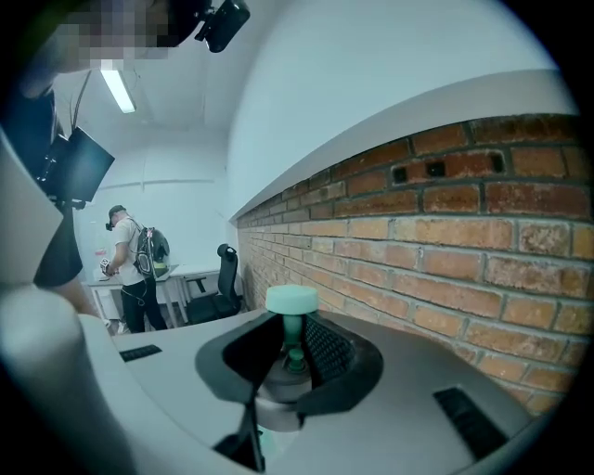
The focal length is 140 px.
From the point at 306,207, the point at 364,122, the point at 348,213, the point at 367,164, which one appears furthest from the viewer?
the point at 306,207

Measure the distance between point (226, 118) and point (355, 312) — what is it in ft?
9.340

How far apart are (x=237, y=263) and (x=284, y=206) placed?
34.87 inches

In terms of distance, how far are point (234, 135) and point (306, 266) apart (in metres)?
1.677

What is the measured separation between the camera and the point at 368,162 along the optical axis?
0.298 metres

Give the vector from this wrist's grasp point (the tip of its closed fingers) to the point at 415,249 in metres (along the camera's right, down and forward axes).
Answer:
(0.251, -0.037, 0.124)

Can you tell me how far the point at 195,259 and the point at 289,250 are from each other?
1998mm

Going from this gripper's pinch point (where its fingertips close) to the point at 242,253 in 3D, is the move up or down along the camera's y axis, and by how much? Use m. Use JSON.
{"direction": "down", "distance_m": 0.123}

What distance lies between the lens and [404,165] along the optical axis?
0.748 feet

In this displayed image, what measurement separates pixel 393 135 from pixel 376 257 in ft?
0.857

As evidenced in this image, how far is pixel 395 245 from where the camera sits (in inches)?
10.53

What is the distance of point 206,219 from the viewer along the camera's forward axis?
2.014 m

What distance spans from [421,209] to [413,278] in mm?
141

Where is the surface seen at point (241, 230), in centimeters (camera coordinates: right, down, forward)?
(-70.3, -14.3, 181.8)

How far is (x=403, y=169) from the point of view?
23.1cm

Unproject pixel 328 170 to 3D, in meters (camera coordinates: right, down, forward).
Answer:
(0.110, -0.231, 0.421)

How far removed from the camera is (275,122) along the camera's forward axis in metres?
0.405

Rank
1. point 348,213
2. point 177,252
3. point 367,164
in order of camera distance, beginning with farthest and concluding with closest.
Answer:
point 177,252
point 348,213
point 367,164

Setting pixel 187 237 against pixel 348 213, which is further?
pixel 187 237

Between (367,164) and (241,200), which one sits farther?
(241,200)

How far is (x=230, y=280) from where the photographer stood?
1316 millimetres

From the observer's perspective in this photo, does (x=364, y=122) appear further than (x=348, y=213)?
No

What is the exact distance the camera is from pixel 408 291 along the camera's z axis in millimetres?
240

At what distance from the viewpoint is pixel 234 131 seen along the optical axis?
4.384ft

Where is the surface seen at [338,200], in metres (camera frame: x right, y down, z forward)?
(0.132, -0.121, 0.401)

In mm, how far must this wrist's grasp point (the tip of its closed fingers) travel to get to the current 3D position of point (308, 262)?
456

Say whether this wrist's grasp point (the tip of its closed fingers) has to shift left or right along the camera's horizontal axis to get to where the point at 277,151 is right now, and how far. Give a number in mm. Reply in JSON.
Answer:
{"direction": "left", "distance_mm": 44}
